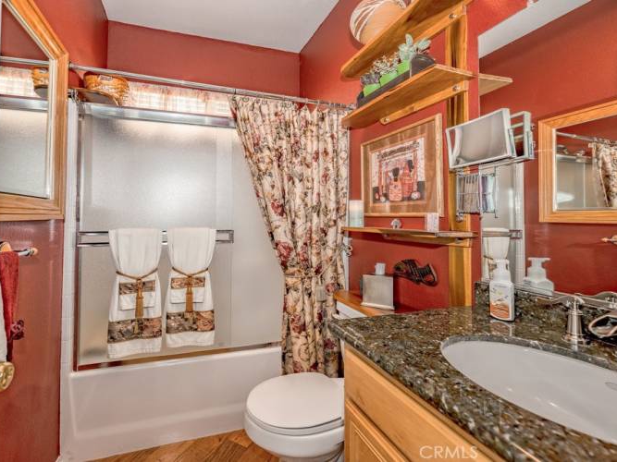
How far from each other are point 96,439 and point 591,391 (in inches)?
82.9

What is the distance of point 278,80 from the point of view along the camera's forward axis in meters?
2.69

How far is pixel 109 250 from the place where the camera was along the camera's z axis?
172 cm

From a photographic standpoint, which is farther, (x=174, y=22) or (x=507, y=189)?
(x=174, y=22)

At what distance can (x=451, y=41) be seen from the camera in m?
1.25

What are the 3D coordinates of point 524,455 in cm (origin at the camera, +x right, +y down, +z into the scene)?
(28, 29, 42)

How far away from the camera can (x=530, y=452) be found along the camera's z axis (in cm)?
42

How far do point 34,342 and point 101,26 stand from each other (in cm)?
201

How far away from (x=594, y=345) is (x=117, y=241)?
75.4 inches

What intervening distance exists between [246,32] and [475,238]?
7.37ft

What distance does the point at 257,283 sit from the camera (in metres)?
2.02

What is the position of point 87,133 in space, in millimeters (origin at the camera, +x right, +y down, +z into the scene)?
(-1201, -529, 1693)

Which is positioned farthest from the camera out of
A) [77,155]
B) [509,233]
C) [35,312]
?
[77,155]

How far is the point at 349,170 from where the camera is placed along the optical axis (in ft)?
6.82

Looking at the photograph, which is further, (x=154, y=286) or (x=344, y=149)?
(x=344, y=149)

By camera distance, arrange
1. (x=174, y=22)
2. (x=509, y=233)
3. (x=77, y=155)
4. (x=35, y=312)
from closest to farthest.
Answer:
(x=509, y=233) < (x=35, y=312) < (x=77, y=155) < (x=174, y=22)

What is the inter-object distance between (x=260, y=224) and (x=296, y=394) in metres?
1.00

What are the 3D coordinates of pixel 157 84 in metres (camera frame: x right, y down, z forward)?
(-1.10, -1.07, 2.29)

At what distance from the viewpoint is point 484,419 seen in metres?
0.49

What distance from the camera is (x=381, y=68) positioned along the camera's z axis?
1.42 meters

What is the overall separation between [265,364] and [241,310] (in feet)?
1.22

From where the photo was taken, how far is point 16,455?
3.77 ft

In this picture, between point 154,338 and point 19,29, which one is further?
point 154,338
